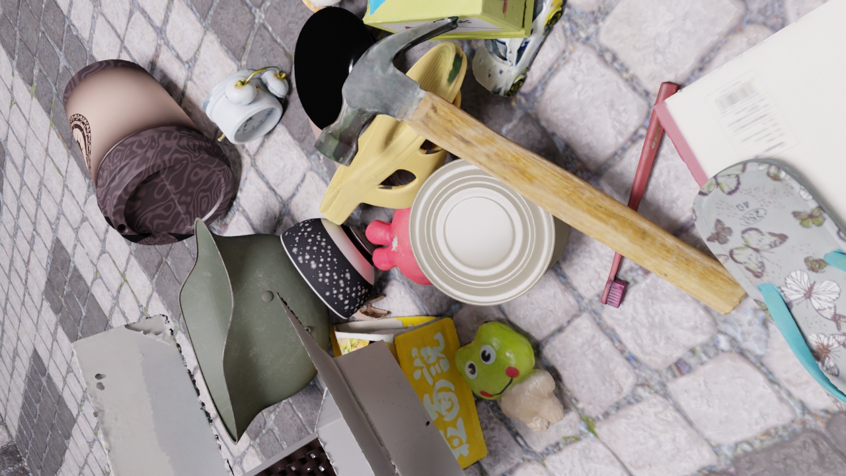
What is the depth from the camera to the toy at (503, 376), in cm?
59.7
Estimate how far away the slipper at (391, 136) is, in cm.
57.6
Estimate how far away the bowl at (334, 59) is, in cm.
61.8
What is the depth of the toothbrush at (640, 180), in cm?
48.5
